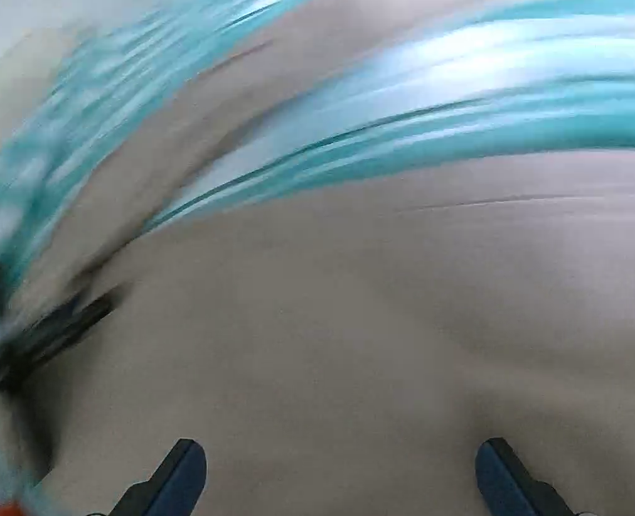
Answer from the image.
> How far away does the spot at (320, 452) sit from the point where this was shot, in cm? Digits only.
13.3
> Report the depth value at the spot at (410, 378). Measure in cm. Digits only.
13.7
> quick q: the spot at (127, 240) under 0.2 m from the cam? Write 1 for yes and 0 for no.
0
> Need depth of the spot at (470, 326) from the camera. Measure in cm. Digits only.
13.8
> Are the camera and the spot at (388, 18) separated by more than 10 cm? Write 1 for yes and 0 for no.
1
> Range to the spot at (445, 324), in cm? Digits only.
14.3
